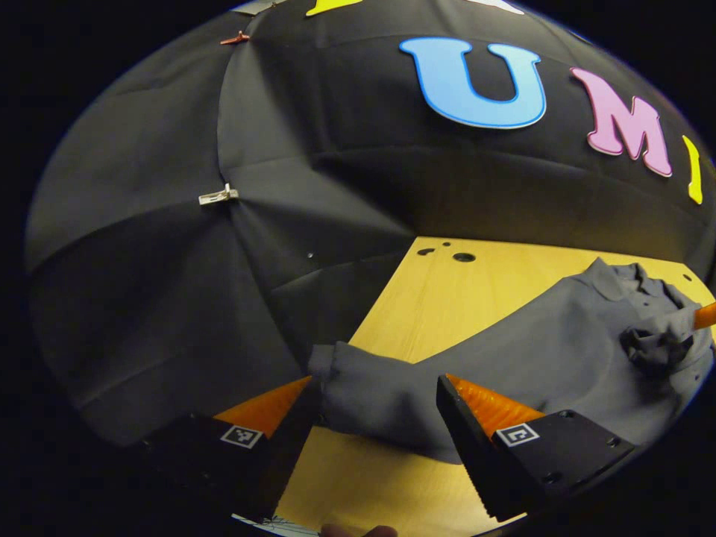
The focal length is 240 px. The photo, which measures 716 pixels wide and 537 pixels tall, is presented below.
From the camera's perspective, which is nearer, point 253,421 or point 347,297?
point 253,421

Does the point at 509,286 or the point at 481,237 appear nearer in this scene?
the point at 509,286

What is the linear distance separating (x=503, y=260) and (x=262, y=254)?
56.6 cm

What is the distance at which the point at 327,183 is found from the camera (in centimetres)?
57.6

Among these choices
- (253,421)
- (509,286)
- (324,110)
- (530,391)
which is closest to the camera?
(253,421)

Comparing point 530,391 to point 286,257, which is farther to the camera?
point 286,257

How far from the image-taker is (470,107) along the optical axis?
13.71 inches

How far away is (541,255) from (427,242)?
304 millimetres

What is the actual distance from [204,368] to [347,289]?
458mm

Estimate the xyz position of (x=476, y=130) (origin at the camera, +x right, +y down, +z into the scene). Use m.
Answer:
(0.245, -0.343, 0.387)

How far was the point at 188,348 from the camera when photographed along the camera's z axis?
412 millimetres

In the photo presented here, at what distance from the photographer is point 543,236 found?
0.495m

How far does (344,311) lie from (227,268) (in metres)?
0.357

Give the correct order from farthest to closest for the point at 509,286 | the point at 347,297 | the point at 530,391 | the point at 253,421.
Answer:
the point at 347,297 → the point at 509,286 → the point at 530,391 → the point at 253,421

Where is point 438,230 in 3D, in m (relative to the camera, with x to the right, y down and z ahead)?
(0.218, -0.119, 0.622)

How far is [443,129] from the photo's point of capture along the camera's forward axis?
1.359ft

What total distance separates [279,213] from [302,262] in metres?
0.156

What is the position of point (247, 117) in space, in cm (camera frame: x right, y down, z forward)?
(-28.3, -42.2, 42.9)

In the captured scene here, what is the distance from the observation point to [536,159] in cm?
37.0

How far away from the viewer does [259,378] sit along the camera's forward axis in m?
0.552

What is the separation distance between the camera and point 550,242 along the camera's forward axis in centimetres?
49.6

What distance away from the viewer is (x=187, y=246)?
0.419m

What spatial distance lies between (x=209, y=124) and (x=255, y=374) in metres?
0.728
